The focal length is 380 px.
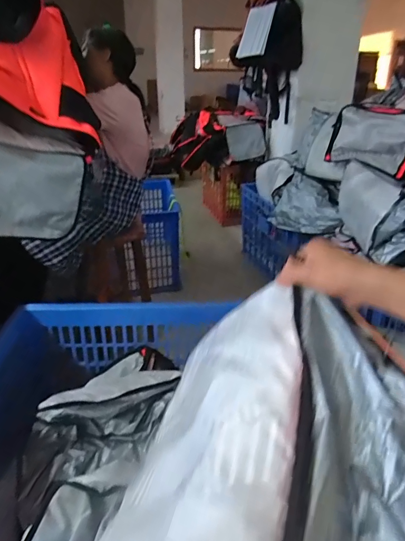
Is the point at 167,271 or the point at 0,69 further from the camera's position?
the point at 167,271

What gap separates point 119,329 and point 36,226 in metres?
0.366

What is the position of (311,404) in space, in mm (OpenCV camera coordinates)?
(114, 135, 412)

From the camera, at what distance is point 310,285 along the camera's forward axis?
49.8cm

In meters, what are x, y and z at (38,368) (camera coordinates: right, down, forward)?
(-0.572, 0.332, 1.403)

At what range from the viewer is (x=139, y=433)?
0.887 meters

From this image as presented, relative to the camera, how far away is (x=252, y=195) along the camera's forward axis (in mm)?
2132

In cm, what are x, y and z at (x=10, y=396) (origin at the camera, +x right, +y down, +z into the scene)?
(-62.8, 40.1, 132.4)

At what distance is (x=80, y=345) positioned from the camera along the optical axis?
3.622ft

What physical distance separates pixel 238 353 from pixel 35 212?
0.764 m

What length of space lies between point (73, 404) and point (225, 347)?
0.501 m

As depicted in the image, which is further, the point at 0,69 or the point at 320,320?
the point at 0,69

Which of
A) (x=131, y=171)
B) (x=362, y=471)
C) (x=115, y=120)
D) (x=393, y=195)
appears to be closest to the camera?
(x=362, y=471)

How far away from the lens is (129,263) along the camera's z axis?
187.7 centimetres

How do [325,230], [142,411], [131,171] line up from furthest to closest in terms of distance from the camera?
[325,230]
[131,171]
[142,411]

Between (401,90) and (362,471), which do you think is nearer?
(362,471)

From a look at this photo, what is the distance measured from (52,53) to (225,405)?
1066mm

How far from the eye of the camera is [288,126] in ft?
7.319

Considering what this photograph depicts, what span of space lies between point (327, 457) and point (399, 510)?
6.7 centimetres

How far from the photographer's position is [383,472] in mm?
384

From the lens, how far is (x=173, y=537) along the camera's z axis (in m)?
0.390

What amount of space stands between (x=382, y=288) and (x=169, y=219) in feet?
5.055

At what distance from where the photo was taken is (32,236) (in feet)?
3.468
